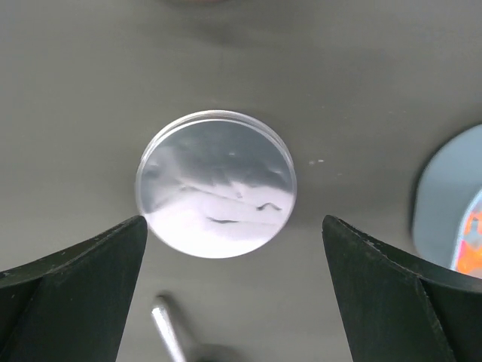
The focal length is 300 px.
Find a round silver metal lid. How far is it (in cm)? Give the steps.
Pixel: (216, 179)
Opposite edges: (136, 184), (295, 184)
Apparent size = 295 − 136 = 159 px
Real size ≈ 8.9 cm
Depth = focal length × real size ÷ apparent size = 300 × 8.9 ÷ 159 = 16.8 cm
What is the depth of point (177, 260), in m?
0.189
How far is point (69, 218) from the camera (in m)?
0.171
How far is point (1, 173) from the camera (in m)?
0.156
